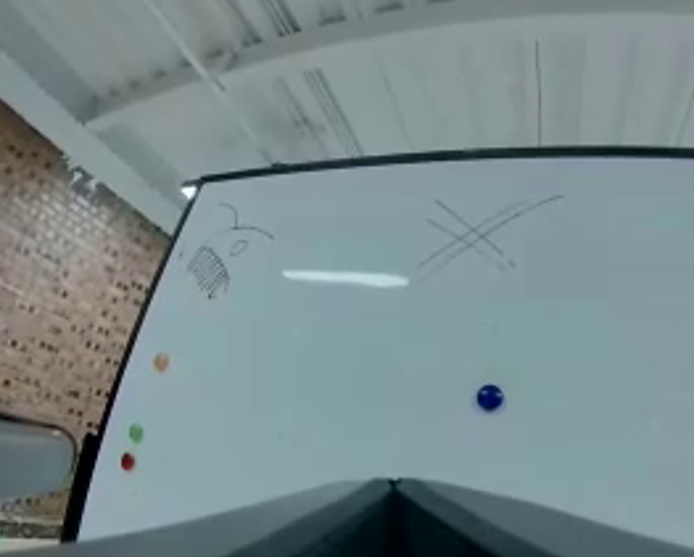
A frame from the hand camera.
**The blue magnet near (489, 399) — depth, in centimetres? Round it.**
43 cm.

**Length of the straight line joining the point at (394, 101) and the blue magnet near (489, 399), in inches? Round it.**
77 in.

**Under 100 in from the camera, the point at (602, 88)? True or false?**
True.

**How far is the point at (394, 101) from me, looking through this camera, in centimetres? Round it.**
204 cm.

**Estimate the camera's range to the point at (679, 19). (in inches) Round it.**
41 in.

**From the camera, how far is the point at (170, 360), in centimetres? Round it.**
66 cm.

